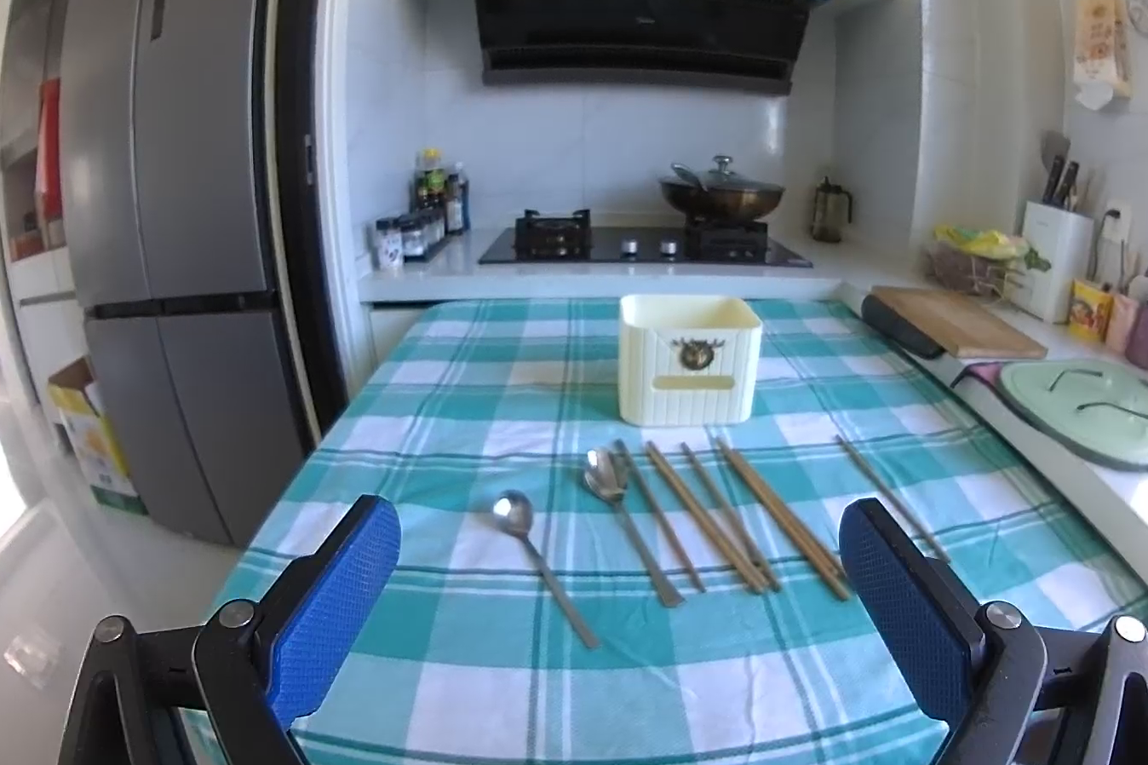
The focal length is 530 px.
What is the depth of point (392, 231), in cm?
102.7
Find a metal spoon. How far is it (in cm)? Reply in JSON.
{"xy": [514, 512], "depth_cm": 44.8}
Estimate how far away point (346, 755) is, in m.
0.223
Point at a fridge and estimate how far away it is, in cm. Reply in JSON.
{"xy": [211, 370], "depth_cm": 98.9}
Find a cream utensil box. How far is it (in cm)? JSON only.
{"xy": [689, 351], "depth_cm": 58.3}
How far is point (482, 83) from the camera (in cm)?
137.6
